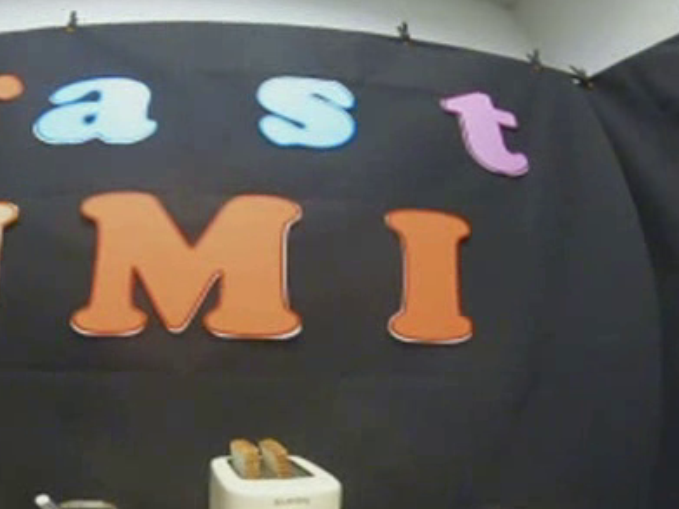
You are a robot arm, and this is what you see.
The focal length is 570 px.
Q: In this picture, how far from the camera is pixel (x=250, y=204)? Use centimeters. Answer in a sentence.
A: The distance between the lens and pixel (x=250, y=204) is 105.8 centimeters.
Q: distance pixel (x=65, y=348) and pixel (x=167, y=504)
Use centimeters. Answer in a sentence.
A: distance from pixel (x=65, y=348) to pixel (x=167, y=504) is roughly 37.0 centimeters
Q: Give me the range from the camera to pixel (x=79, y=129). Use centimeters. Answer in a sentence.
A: The distance from the camera to pixel (x=79, y=129) is 101.6 centimeters.
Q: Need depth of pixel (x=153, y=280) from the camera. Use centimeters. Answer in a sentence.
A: The z-distance from the camera to pixel (x=153, y=280) is 96.4 centimeters.
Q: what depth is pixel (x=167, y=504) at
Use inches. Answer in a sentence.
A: From the viewpoint of this photo, pixel (x=167, y=504) is 34.0 inches away.
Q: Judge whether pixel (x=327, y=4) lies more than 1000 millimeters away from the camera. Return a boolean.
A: True
